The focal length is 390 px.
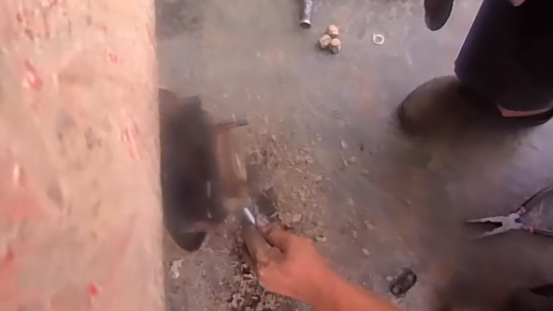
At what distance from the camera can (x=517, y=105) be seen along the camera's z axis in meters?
0.585

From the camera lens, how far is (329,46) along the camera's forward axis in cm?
73.8

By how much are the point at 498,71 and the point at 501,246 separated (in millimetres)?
273

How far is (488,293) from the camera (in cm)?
57.6

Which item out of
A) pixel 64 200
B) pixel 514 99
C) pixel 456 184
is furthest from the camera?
pixel 456 184

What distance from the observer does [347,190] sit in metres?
0.659

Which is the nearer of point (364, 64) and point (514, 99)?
point (514, 99)

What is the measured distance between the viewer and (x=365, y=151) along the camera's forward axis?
2.229 ft

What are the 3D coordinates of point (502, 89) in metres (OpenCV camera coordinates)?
(0.343, -0.101, 0.574)

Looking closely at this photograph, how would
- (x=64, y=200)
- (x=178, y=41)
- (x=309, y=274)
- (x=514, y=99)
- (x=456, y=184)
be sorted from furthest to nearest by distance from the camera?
(x=178, y=41)
(x=456, y=184)
(x=514, y=99)
(x=309, y=274)
(x=64, y=200)

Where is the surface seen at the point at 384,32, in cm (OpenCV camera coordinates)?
(20.8, -23.6, 73.9)

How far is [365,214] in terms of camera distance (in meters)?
0.644

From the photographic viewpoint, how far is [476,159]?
66.2 cm

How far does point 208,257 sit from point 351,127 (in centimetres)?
33.7

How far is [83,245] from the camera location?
62 millimetres

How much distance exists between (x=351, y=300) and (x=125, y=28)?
424 mm

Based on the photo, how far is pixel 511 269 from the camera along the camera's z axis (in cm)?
58.4

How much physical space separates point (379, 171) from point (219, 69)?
36.1 centimetres

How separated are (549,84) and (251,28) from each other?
514mm

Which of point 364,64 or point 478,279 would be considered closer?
point 478,279

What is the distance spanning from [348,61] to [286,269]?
0.427 meters

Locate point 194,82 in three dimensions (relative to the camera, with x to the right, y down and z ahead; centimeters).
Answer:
(-15.8, -14.0, 75.3)

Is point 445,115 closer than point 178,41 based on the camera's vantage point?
Yes
